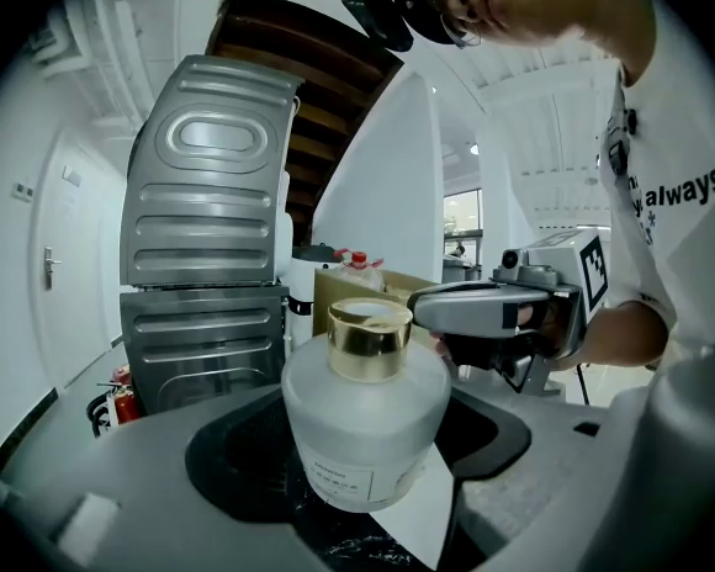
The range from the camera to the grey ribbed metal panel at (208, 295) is forty-six centimetres.
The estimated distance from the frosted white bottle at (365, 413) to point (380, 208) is one hundred forty-two centimetres.
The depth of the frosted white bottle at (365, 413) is four centimetres.
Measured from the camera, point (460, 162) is four hundred sixty-one centimetres away.
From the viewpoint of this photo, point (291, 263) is one hundred twenty-five centimetres away.
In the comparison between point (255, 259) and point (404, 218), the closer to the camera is point (255, 259).
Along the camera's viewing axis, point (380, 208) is one hundred thirty-two centimetres out.
